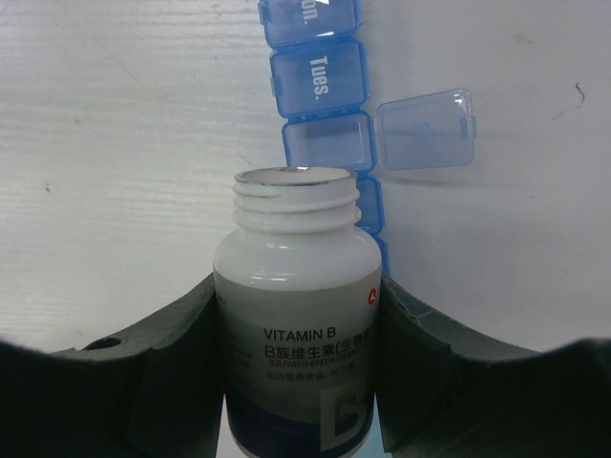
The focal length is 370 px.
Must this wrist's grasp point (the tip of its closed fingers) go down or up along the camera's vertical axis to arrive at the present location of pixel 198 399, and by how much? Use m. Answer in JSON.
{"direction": "down", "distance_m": 0.025}

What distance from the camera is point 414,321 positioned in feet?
0.294

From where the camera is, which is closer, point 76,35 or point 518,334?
point 76,35

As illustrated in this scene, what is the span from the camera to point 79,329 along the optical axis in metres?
0.212

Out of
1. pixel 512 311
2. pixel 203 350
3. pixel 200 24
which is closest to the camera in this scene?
pixel 203 350

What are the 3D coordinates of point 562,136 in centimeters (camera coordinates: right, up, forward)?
(12.2, 4.4, 17.4)

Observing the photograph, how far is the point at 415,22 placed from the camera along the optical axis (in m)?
0.166

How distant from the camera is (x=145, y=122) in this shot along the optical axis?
18.2 centimetres

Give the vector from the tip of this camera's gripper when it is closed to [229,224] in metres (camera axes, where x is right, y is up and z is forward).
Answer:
(-0.037, 0.020, 0.043)

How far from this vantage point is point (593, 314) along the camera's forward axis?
0.195 m

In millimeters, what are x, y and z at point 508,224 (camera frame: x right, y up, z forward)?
(102, 3, 186)

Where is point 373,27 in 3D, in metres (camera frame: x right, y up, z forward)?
(0.031, 0.092, 0.167)

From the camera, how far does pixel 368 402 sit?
113 mm

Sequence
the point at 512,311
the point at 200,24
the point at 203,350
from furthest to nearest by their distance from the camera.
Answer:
the point at 512,311
the point at 200,24
the point at 203,350

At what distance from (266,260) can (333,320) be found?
2.2cm

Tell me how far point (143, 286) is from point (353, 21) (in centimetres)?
16.7

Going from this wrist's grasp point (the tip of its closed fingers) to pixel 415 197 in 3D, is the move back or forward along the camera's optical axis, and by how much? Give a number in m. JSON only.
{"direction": "forward", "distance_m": 0.035}

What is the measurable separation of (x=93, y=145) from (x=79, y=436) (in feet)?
0.560

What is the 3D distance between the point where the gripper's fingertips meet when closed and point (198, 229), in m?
0.072

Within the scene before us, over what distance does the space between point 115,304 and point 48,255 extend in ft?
0.147

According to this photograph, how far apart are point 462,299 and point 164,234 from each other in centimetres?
16.1

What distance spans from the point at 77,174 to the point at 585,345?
0.215 m

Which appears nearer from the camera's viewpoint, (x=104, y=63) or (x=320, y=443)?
(x=320, y=443)

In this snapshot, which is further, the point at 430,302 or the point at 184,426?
the point at 430,302

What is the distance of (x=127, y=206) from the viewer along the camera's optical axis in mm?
193

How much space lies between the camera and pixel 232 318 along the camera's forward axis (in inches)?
3.94

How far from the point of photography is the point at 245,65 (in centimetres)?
17.3
